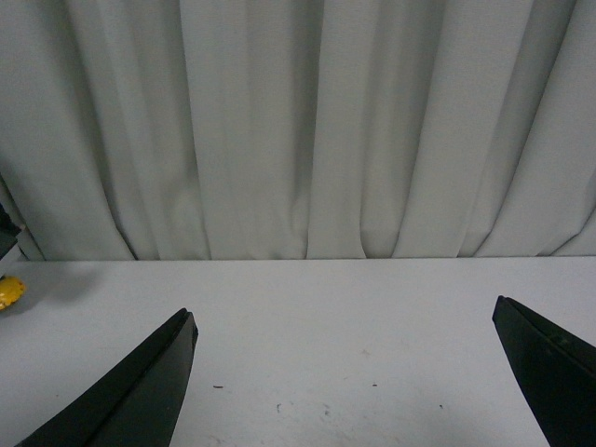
1. Which is closer to where the photo was taken from, pixel (x=403, y=47) or the yellow beetle toy at (x=10, y=292)?
[a] the yellow beetle toy at (x=10, y=292) [b] pixel (x=403, y=47)
b
2. From where the camera stands, is pixel (x=42, y=259) or pixel (x=110, y=327) closer?
[a] pixel (x=42, y=259) [b] pixel (x=110, y=327)
b
3. Checking: how far is pixel (x=123, y=166) from my camera right now?
[a] 83.7 cm [b] 48.5 cm [c] 28.2 cm [d] 16.3 cm
b
4. Can you see whether pixel (x=341, y=77) or pixel (x=64, y=182) is farther from the camera?
[a] pixel (x=64, y=182) [b] pixel (x=341, y=77)
a
5. Compute the depth of pixel (x=318, y=335) in camera coordinates.
[a] 69.8 cm [b] 44.6 cm
b
